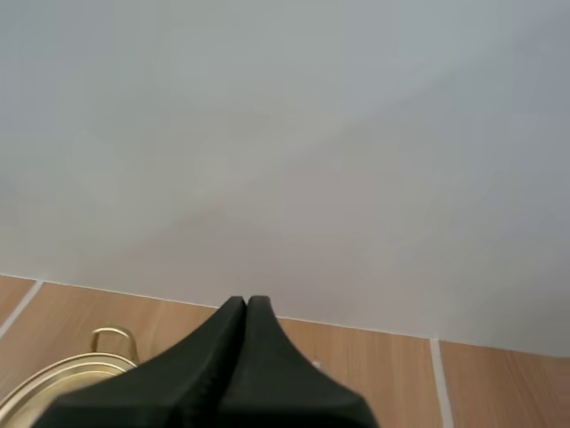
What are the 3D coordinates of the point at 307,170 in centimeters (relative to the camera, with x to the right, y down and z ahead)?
(1.9, -4.4, 32.4)

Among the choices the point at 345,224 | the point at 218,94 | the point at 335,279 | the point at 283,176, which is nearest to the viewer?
the point at 218,94

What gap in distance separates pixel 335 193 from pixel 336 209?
0.064ft

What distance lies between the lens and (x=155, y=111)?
30.5 cm

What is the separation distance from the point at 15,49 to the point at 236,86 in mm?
187

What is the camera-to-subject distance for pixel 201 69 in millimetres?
272

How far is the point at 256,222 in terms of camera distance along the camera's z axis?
0.383 meters

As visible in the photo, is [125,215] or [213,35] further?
[125,215]

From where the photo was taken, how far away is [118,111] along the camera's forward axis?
1.021 ft

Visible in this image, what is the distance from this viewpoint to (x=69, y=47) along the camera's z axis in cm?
27.6

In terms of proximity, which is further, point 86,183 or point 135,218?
point 135,218

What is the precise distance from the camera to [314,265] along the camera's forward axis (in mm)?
419

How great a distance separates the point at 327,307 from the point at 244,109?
0.979 ft

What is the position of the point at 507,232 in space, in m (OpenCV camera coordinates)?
(0.218, 0.015, 0.339)

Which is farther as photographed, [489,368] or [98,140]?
[489,368]

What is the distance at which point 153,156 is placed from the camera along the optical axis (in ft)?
1.116

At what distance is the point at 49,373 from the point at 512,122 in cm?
51.6

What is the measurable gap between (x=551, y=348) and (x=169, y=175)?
1.761 feet

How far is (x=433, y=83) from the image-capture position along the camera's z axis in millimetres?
253

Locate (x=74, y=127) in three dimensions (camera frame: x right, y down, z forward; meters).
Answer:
(-0.205, -0.087, 0.330)

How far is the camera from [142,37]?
262 mm

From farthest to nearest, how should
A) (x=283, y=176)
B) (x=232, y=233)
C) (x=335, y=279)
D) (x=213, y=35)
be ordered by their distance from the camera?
(x=335, y=279)
(x=232, y=233)
(x=283, y=176)
(x=213, y=35)

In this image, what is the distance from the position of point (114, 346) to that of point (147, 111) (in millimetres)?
343
